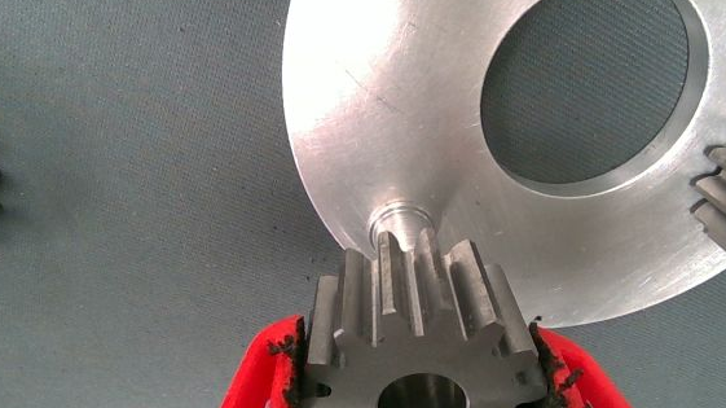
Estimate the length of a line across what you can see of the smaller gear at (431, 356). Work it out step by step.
Physical size ≈ 3.7 cm
Edges: (309, 352), (538, 361)
Size in the image = √((538 − 309)² + (361 − 352)²) = 229 px
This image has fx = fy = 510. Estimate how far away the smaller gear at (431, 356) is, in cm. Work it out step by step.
Distance = focal length × physical size ÷ size in the image = 510 × 3.7 ÷ 229 = 8.2 cm
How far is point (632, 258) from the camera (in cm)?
13.8
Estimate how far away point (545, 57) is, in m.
0.116
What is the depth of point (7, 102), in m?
0.117
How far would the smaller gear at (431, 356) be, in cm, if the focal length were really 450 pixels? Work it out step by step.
Distance = focal length × physical size ÷ size in the image = 450 × 3.7 ÷ 229 = 7.3 cm
